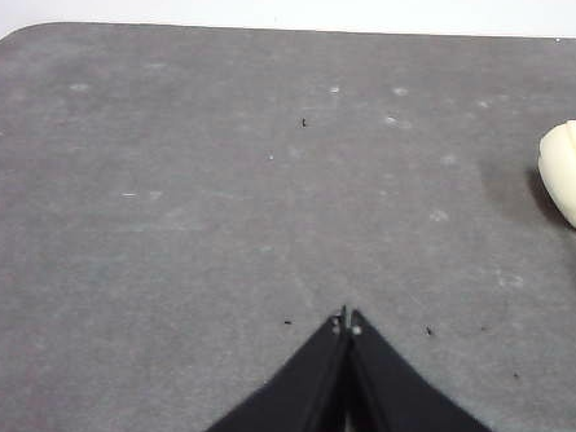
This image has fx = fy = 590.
Operator: Pick the farther one: the counter near (183, 225) or the surface at (381, 355).
Robot: the counter near (183, 225)
Operator: is the surface at (387, 109) nearer to camera compared to the surface at (291, 287)
Robot: nope
Operator: Please report the distance between the lens and the surface at (183, 122). Answer in millimeters.
Robot: 501mm
Operator: I'd like the distance from the camera to the surface at (168, 36). Answer in millimeters.
Robot: 696mm
Operator: Is the surface at (383, 325) at less than 400mm from the camera?
Robot: yep
Operator: Any idea how far the counter near (183, 225) is from the surface at (383, 325), in millimeters?
Robot: 146mm
Operator: From the viewpoint of this shot, is the surface at (508, 285) under 140mm away?
Robot: nope
Operator: distance from the surface at (183, 122) to the surface at (291, 287), in millimeters?
Robot: 232mm
